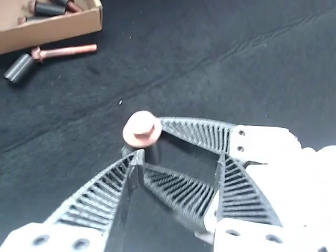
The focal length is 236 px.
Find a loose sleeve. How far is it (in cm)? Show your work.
Pixel: (19, 67)
Edge pixels: (9, 80), (31, 56)
Apparent span = √((31 - 9)² + (80 - 56)²) = 33 px
Physical span ≈ 3.8 cm
Distance = focal length · physical span / apparent span = 236 · 3.8 / 33 = 27.2 cm
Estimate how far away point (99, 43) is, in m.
0.321
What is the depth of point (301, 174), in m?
0.127
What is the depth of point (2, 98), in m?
0.271
